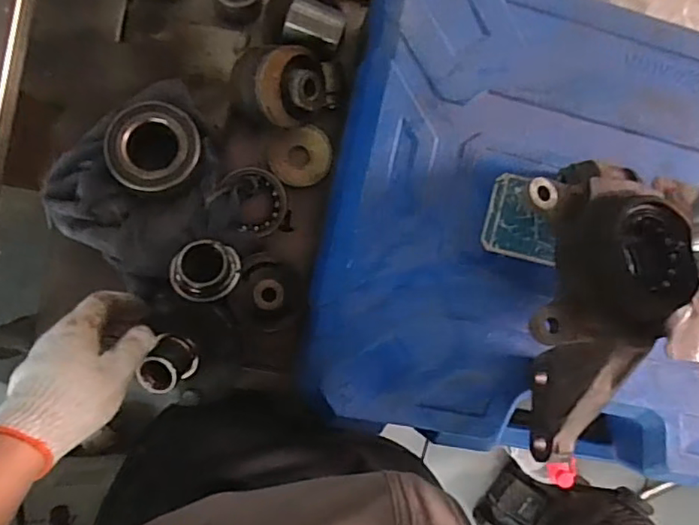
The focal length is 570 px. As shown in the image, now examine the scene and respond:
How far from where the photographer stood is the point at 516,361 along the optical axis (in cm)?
50.2

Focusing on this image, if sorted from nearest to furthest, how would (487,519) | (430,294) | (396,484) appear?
1. (396,484)
2. (430,294)
3. (487,519)

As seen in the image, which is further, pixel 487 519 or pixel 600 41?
pixel 487 519

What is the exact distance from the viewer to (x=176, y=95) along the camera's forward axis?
20.71 inches

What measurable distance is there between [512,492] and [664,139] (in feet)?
3.44

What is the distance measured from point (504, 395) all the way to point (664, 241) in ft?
0.59

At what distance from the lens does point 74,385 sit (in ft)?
1.29

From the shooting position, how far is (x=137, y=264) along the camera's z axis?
510 mm

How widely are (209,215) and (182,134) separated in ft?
0.25

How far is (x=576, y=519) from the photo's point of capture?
4.168 feet

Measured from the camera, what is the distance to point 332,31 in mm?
539

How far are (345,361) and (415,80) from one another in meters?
0.24

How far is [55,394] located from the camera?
1.278ft

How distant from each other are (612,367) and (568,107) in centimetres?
22.7

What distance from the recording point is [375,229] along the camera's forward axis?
0.47m

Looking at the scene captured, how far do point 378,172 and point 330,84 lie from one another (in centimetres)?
14.9

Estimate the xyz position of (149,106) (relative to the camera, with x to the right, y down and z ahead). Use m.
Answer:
(-0.175, -0.136, 0.498)

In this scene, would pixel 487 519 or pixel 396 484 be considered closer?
pixel 396 484

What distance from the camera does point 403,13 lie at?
47.0 centimetres

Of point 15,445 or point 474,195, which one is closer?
point 15,445

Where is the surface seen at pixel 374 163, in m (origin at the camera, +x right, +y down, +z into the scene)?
(0.020, -0.081, 0.469)

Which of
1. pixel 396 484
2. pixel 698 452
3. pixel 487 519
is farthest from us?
pixel 487 519

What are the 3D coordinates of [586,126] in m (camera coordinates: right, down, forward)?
(0.207, -0.119, 0.505)
